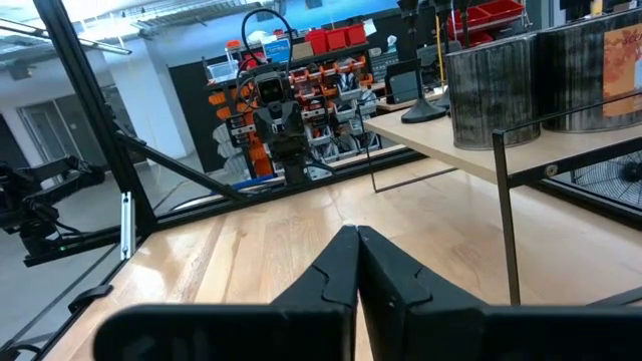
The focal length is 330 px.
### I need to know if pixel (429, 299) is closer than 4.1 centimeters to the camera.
no

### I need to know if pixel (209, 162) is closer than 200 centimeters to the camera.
no

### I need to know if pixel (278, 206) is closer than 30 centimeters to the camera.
no

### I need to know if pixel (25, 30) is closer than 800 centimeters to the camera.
yes

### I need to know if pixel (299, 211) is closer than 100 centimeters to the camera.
yes

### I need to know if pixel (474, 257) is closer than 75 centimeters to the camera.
yes

